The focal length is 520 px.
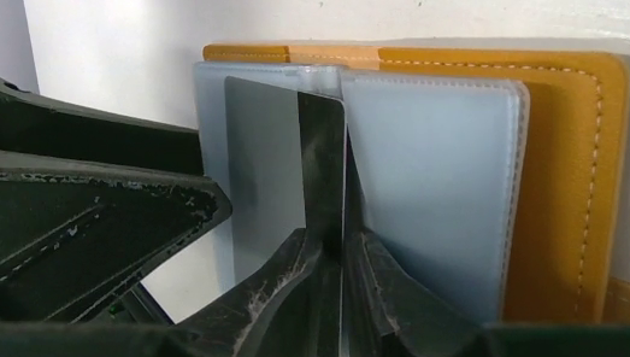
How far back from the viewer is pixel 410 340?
0.221ft

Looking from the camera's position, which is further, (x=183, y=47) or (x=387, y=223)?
(x=183, y=47)

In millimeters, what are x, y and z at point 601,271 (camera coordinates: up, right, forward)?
(-17, 52, 92)

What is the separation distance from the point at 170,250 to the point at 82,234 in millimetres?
25

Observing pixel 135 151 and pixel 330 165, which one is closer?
pixel 330 165

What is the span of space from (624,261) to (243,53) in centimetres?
13.6

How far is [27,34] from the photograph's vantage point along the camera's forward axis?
540 mm

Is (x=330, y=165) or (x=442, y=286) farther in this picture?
(x=330, y=165)

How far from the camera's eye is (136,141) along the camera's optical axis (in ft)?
0.68

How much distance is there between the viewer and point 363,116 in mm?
130

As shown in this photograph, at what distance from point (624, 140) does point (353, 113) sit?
0.06 metres

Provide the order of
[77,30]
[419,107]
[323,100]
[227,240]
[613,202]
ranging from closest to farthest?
[613,202], [419,107], [323,100], [227,240], [77,30]

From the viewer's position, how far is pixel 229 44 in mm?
193

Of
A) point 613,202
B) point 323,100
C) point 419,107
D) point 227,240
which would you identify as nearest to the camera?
point 613,202

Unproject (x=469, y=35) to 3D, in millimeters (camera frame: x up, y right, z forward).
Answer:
(31, 33, 110)

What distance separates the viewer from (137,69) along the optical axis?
282 mm

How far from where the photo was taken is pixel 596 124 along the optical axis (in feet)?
0.29

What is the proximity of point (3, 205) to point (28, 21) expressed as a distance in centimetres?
42.8

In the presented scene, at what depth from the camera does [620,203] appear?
9.1 centimetres

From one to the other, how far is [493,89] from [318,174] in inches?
2.37

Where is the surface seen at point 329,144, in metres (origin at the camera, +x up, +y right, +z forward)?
(0.009, 0.004, 0.140)

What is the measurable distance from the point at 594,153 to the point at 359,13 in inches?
2.84

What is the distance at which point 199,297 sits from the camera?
28.3cm
